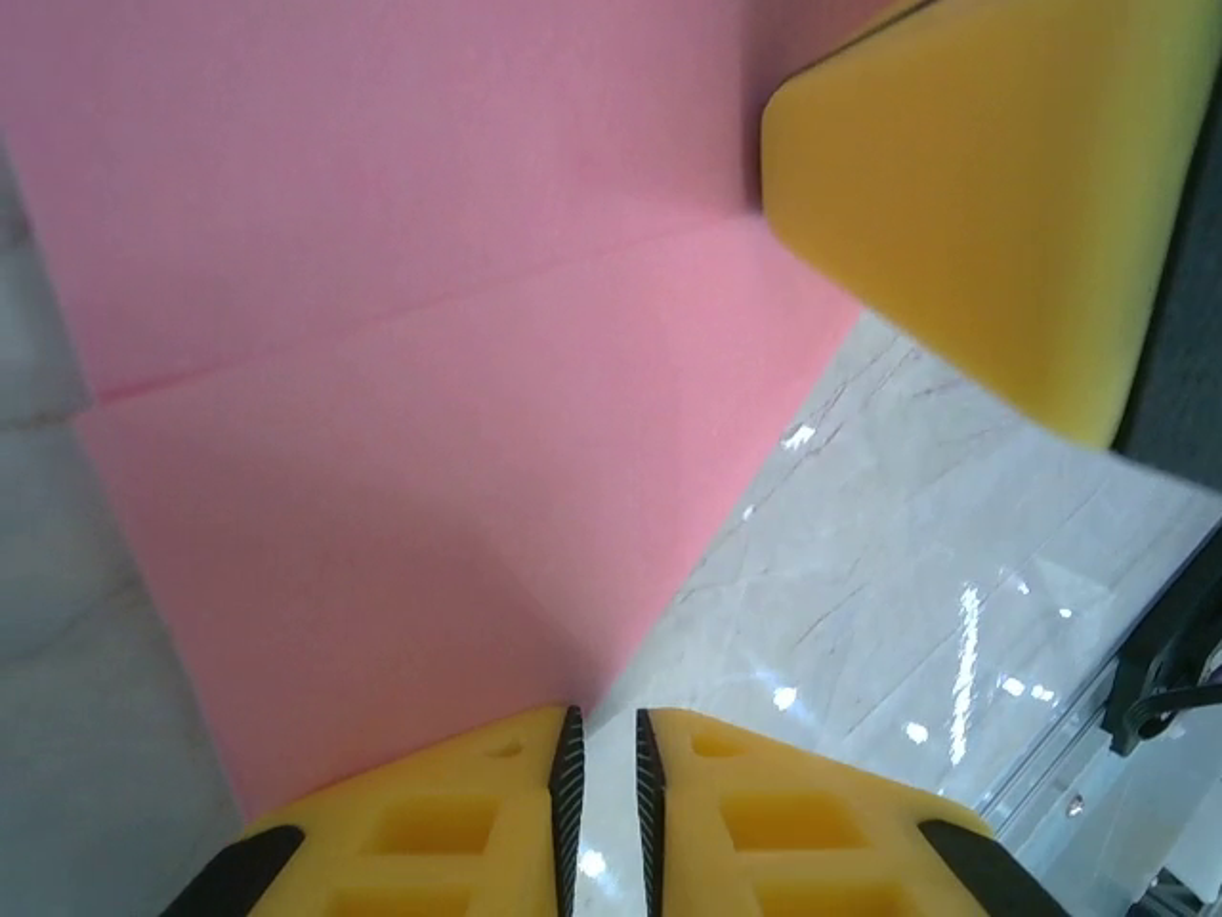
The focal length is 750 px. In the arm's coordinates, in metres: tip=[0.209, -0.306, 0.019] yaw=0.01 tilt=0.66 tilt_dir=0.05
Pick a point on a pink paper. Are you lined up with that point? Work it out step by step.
Pink paper: at (413, 530)
Going straight down, the gripper lands at: (588, 727)
Error right in the image ~ -0.020 m
Error up in the image ~ 0.036 m
Image right, in the arm's axes = (cos(yaw), sin(yaw)) = (cos(0.01), sin(0.01)) = (1.000, 0.010)
Image up, in the arm's axes = (-sin(yaw), cos(yaw)) = (-0.010, 1.000)
Move = error right * image right + error up * image up = -0.020 * (1.000, 0.010) + 0.036 * (-0.010, 1.000) = (-0.020, 0.036) m
New position = tip + move = (0.209, -0.306) + (-0.020, 0.036) = (0.189, -0.270) m
Length of the move = sqrt((-0.020)**2 + 0.036**2) = 0.041 m
Lined up (within 0.02 m)? 0.041 >= 0.02, so no
